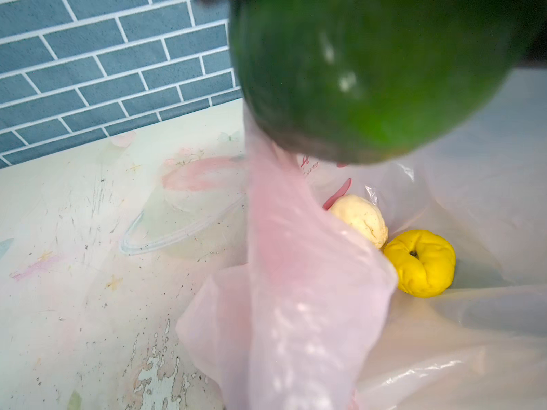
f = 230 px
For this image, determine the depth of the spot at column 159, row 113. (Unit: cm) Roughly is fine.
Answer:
53 centimetres
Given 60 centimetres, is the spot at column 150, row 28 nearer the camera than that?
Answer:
yes
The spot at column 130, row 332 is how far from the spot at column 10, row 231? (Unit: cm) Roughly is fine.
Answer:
30 centimetres
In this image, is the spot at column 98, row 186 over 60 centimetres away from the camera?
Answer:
no
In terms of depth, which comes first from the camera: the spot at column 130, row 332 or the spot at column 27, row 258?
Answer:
the spot at column 130, row 332
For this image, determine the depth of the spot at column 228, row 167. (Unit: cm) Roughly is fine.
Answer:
43 centimetres
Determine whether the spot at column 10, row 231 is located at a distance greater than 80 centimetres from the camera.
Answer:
no
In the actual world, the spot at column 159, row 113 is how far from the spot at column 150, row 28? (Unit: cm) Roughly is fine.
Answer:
15 centimetres
